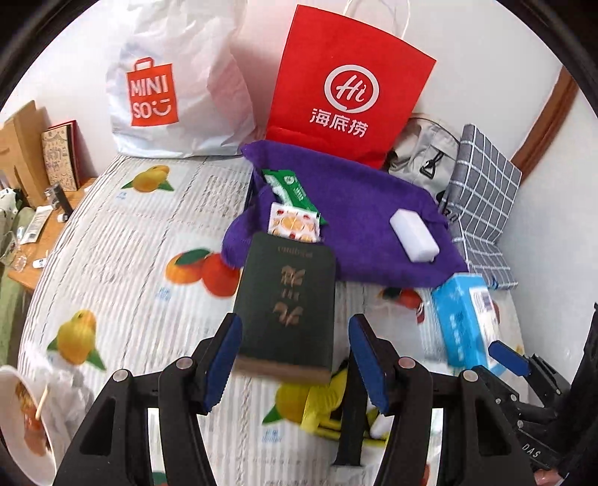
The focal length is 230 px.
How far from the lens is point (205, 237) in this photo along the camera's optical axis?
0.252 metres

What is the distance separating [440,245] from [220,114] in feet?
1.307

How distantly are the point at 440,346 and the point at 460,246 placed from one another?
0.600 ft

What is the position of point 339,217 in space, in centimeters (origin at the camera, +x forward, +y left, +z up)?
(32.1, -6.3, 6.0)

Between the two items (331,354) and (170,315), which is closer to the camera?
(331,354)

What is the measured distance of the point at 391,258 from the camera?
30.4 centimetres

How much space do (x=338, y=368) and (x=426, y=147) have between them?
0.419 meters

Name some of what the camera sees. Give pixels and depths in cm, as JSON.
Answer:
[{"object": "yellow glove", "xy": [318, 403], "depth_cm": 16.8}, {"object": "red paper bag", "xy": [347, 89], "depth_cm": 27.2}, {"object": "white Miniso bag", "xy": [175, 86], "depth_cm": 18.9}, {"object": "orange-print sachet", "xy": [293, 224], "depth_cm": 26.1}, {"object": "white sponge", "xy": [414, 239], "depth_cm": 29.7}, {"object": "green packet", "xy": [293, 194], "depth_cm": 31.3}]

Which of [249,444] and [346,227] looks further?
[346,227]

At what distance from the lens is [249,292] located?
0.549 feet

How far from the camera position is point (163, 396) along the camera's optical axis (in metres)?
0.055

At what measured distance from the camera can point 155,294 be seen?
20.2 cm

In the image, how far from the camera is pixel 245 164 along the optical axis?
0.342m

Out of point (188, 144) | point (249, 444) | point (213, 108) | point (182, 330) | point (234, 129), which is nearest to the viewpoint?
point (249, 444)

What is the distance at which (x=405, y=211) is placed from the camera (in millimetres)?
323

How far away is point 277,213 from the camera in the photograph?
272 millimetres

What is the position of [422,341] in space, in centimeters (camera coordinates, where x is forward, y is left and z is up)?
(25.2, -16.5, -10.6)
